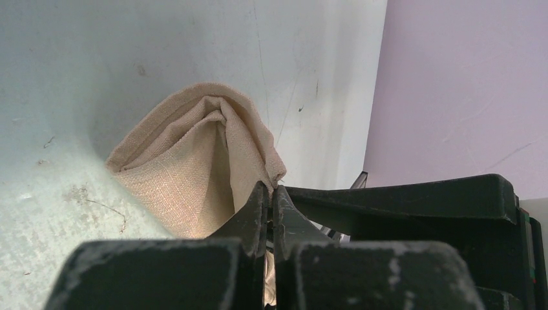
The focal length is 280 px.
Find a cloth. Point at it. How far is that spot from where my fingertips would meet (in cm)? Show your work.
Where the fingertips would meet: at (272, 189), depth: about 14.9 cm
Cloth: at (190, 161), depth: about 16.0 cm
Ahead = object depth - fingertip depth = 16.0 - 14.9 = 1.1 cm
Right of the fingertips: about -4.7 cm
Down from the fingertips: about -1.5 cm
Straight-line distance = sqrt(ahead^2 + right^2 + down^2) = sqrt(1.1^2 + (-4.7)^2 + (-1.5)^2) = 5.1 cm
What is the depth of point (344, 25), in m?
0.381
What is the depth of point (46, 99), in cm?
11.6
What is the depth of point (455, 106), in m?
0.584
